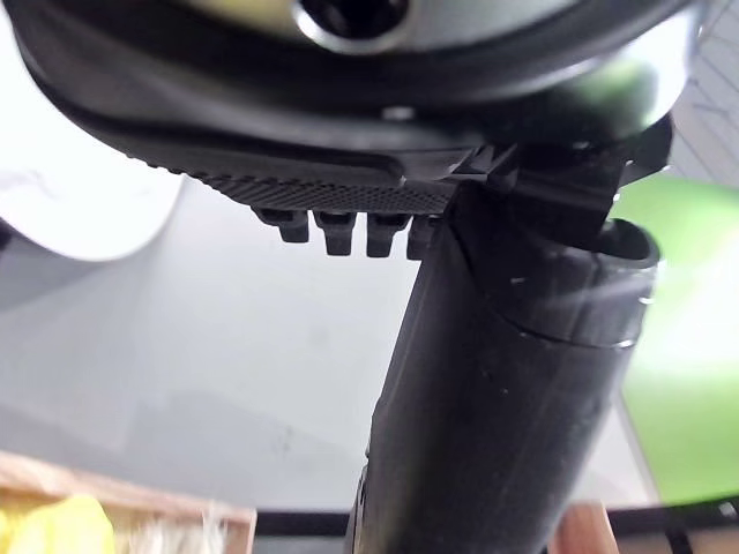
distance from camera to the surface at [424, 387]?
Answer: About 6.5 cm
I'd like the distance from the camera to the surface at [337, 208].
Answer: About 9.0 cm
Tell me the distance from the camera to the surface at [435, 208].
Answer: About 8.8 cm
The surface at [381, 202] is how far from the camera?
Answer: About 8.3 cm
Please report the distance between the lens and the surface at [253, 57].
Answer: About 4.0 cm
